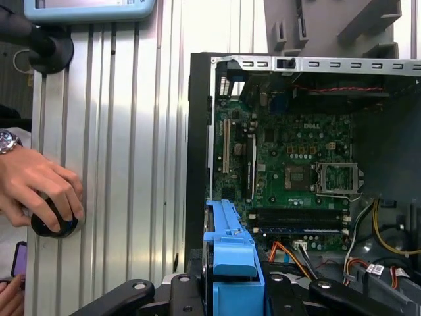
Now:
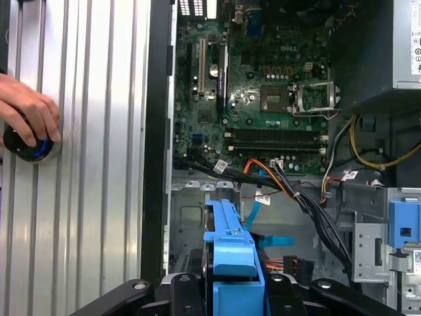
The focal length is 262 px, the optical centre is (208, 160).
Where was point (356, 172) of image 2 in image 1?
[382, 268]
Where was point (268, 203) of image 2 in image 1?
hidden
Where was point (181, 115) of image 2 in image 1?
[205, 193]
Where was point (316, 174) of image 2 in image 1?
[337, 251]
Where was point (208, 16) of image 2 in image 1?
[232, 94]
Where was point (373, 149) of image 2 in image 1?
[393, 225]
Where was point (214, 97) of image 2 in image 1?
[237, 175]
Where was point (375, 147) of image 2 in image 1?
[395, 224]
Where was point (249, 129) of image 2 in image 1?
[272, 207]
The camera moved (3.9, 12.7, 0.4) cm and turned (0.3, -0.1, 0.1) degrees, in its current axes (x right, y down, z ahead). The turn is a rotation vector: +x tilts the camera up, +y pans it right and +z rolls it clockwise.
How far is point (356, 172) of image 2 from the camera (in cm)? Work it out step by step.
Same point in image 1: (382, 268)
Lens distortion: small
With the camera's turn undone = (382, 268) rotated by (-0.3, 0.1, -0.1) degrees = (383, 269)
Shift in y = 269 - 172 = 97 px
Pixels from centre = 269 - 160 = 109 px
Depth = (focal length · move down - pixels from centre · move ahead) / shift = (262 · 12.7 - 109 · 0.4) / 97 = (3327.4 - 43.6) / 97 = 3283.8 / 97 = 33.9 cm
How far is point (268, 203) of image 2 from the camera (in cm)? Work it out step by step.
Same point in image 1: hidden, so can't triangulate
Depth by eye ≈ 37.1 cm
